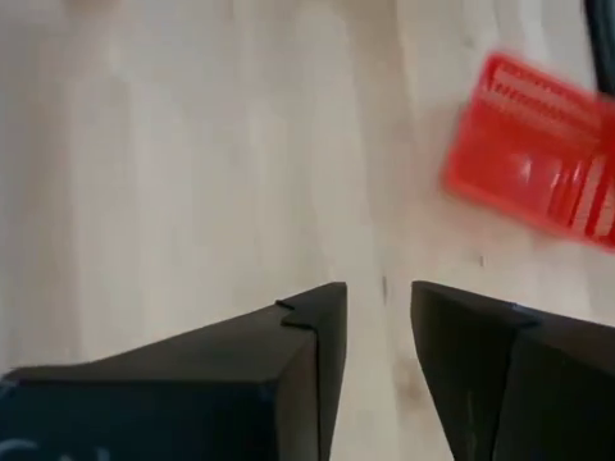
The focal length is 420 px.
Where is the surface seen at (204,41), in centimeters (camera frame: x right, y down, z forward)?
(-9.1, -16.7, 37.6)

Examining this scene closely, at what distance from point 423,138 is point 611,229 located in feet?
0.61

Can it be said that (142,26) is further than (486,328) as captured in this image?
Yes

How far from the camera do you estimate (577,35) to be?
0.41 metres

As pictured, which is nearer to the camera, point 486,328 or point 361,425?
point 486,328

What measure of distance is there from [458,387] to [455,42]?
0.40 meters

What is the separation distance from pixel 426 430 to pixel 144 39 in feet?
1.35

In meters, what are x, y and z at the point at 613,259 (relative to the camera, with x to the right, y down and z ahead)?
(0.301, 0.028, 0.383)

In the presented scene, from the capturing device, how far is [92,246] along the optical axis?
34.0 cm

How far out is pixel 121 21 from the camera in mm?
372

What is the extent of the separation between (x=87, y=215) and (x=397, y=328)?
271 mm

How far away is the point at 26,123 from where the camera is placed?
35.3 centimetres

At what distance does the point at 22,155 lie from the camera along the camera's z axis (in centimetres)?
34.9

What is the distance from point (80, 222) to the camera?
0.34 meters

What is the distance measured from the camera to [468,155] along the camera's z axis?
14.86 inches

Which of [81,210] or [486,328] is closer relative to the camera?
[486,328]

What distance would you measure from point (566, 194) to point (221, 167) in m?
0.32

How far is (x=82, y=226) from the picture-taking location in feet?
1.12

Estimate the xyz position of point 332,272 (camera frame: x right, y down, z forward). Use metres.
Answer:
(0.022, 0.036, 0.355)

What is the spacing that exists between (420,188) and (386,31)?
0.508 feet

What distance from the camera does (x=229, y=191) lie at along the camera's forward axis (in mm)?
357
